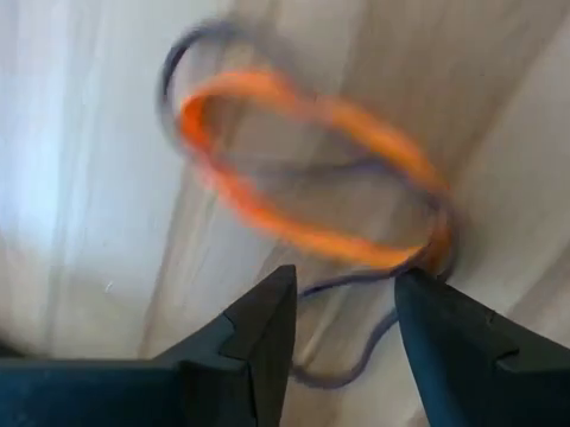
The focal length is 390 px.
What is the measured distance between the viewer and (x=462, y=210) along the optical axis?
95 mm

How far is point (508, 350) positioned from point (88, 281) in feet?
0.439

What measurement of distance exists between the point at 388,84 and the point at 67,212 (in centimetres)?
10.8

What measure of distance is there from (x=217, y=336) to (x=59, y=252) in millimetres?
99

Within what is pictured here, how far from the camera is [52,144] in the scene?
4.76 inches

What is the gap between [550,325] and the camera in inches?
3.98

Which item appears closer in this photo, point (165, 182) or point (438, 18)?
point (438, 18)

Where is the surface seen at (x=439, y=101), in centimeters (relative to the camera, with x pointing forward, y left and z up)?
(8.7, -3.6, 2.6)

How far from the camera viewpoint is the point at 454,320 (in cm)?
6.9

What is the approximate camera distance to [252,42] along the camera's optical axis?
0.093 meters

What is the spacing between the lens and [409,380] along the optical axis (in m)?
0.122

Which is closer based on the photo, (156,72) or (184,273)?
(156,72)

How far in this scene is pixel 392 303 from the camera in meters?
0.112

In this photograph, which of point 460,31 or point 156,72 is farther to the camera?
point 156,72

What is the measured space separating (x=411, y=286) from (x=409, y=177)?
27mm

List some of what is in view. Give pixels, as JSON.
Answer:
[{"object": "dark band", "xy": [369, 165]}]

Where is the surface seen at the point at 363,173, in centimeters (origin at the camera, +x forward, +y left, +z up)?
(9.9, -2.1, 1.0)

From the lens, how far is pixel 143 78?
105 millimetres
